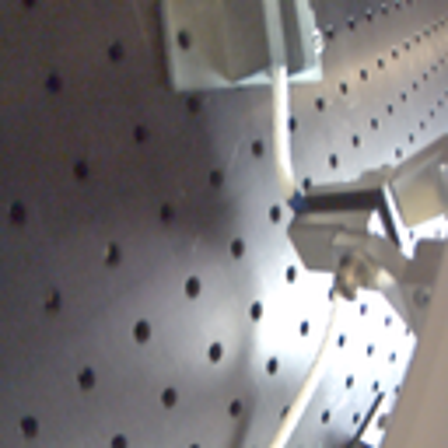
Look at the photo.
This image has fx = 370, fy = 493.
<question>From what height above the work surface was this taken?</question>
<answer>Approx. 125 mm.</answer>
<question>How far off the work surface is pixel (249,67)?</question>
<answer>Approx. 16 mm.</answer>
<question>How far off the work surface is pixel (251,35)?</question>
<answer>Approx. 19 mm.</answer>
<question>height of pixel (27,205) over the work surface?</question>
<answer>Approx. 0 mm.</answer>
